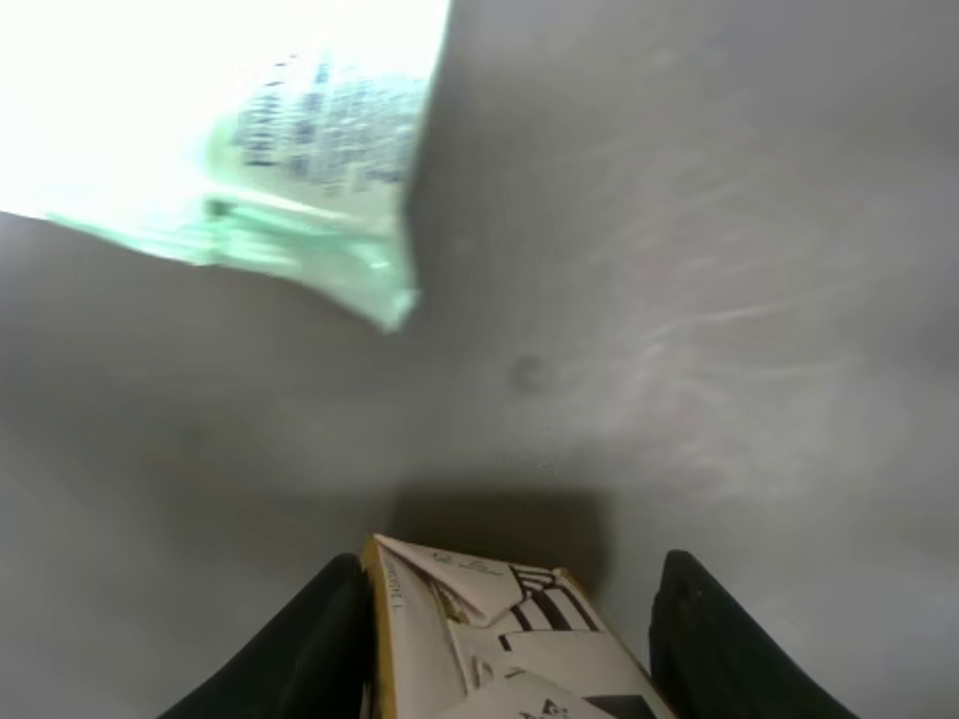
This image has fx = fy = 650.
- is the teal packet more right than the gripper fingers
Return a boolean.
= false
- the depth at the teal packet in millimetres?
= 99
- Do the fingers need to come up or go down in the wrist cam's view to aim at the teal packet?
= up
